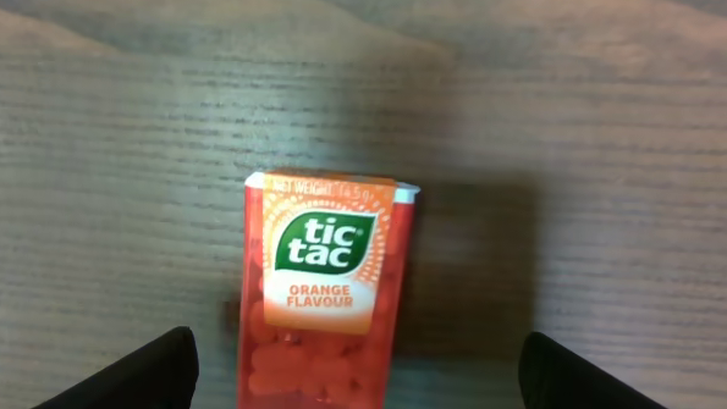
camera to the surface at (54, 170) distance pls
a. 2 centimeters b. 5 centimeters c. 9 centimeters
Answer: c
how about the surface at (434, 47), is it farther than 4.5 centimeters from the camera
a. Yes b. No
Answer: a
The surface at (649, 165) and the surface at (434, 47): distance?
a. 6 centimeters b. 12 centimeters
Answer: a
